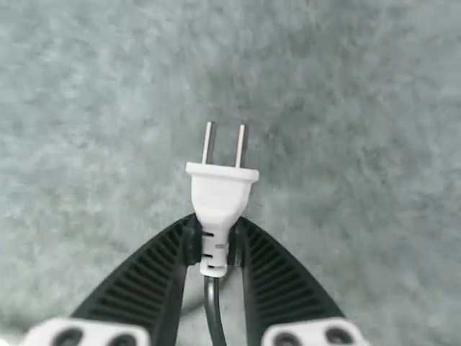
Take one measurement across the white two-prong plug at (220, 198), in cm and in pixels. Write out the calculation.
True size ≈ 2.1 cm
Edges: (192, 203), (249, 194)
Size in the image = √((249 - 192)² + (203 - 194)²) = 58 px
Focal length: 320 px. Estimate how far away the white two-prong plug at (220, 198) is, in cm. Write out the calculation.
Depth = focal length · true size / size in the image = 320 · 2.1 / 58 = 11.6 cm
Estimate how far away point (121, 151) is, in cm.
14.6
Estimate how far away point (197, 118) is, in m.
0.139
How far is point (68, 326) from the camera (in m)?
0.072
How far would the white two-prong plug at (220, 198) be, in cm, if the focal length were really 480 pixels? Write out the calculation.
Depth = focal length · true size / size in the image = 480 · 2.1 / 58 = 17.4 cm
